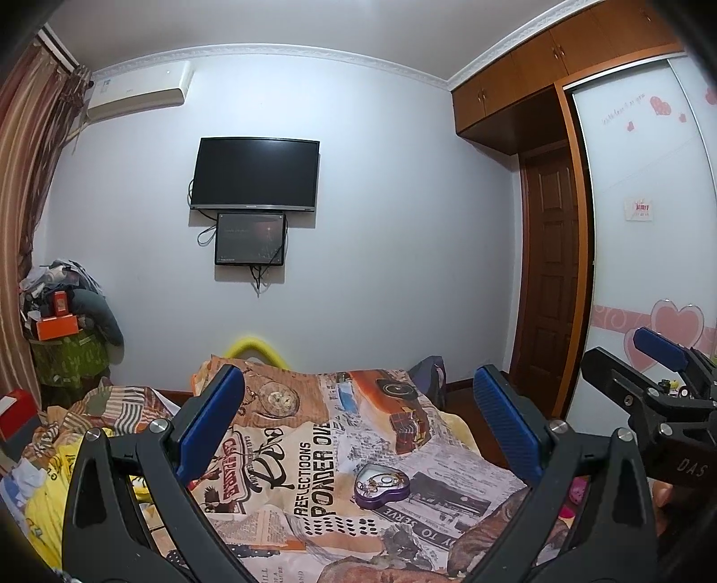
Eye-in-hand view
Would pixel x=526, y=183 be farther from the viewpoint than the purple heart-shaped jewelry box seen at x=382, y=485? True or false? True
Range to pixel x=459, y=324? 1.99 meters
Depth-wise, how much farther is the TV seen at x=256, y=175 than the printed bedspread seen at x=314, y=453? 0.87 meters
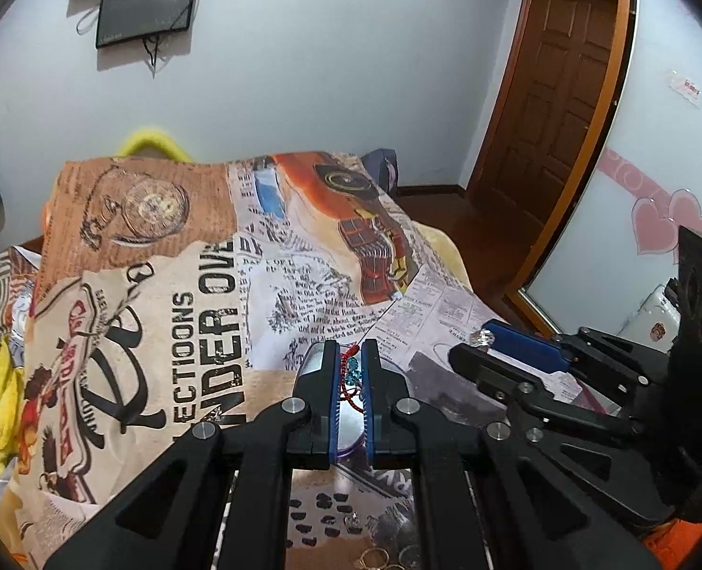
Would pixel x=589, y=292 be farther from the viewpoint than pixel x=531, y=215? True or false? False
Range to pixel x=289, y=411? 0.08 meters
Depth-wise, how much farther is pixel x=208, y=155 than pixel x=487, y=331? 0.97 meters
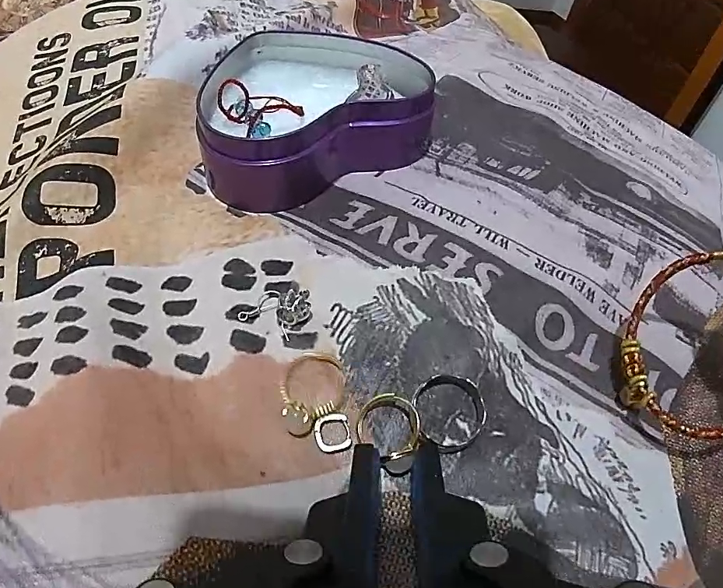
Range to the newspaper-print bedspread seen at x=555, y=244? 0.17 meters
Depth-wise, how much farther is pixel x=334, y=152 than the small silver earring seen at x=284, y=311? 0.03 meters
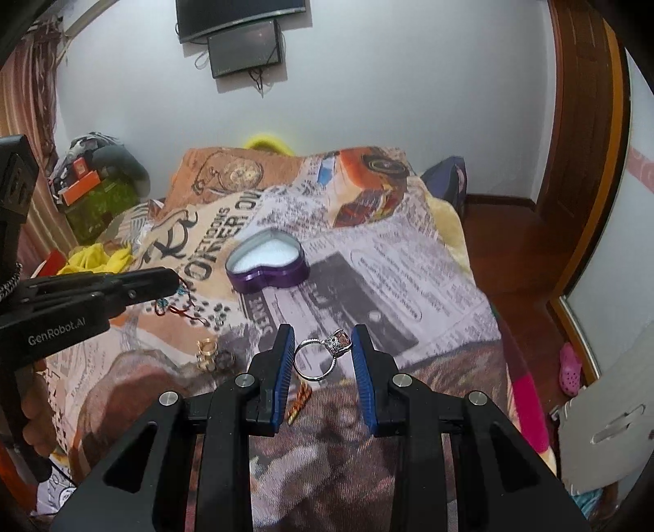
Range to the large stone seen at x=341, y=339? 0.14 meters
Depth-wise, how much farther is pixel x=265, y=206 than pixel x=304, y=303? 0.17 meters
